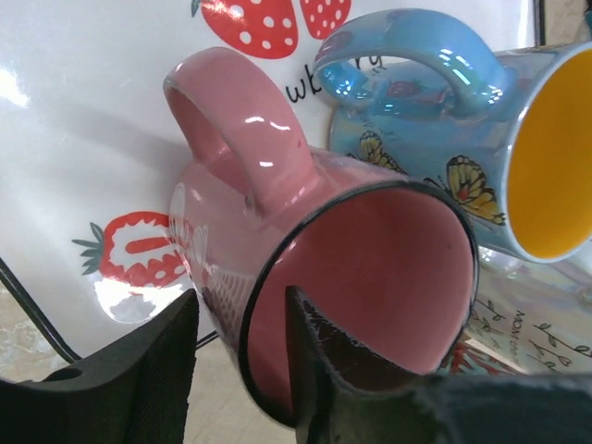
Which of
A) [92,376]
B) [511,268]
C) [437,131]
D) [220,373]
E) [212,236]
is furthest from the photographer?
[511,268]

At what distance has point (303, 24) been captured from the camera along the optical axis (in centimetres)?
21.2

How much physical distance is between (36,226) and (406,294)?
0.168 meters

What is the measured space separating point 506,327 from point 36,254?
0.943 feet

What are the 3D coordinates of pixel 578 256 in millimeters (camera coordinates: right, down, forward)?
(149, 19, 221)

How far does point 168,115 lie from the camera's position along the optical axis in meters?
0.191

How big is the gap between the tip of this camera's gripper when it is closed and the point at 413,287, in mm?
68

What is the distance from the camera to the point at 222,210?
14.0cm

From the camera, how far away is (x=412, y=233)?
157 mm

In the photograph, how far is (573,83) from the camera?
6.54 inches

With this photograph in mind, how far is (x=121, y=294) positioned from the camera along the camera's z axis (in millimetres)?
202

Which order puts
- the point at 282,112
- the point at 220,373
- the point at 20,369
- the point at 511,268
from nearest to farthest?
the point at 282,112 < the point at 20,369 < the point at 220,373 < the point at 511,268

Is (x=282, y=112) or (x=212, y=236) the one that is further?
(x=212, y=236)

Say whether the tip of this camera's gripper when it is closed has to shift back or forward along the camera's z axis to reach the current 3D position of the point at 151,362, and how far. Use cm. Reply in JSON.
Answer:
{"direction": "back", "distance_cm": 6.7}

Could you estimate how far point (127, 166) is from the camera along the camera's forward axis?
18.8 centimetres

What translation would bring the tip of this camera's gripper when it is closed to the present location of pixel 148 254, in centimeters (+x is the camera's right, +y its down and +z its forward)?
(-5.9, -0.9, 5.8)

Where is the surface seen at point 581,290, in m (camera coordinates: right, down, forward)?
(0.158, 0.038, 0.232)

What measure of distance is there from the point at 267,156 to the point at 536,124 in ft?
0.457

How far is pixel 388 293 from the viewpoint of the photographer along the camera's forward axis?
0.559 ft

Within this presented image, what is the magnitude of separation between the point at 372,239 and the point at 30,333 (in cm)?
17.5

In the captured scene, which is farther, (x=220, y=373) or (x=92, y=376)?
(x=220, y=373)

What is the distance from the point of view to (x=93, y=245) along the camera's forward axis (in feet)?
0.622

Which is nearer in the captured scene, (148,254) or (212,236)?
(212,236)

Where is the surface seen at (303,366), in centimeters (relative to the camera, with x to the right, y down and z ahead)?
(0.1, 2.9, 7.9)

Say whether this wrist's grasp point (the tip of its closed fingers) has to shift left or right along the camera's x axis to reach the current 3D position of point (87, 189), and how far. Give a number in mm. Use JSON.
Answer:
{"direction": "left", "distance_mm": 80}

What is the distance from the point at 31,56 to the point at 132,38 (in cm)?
4.3
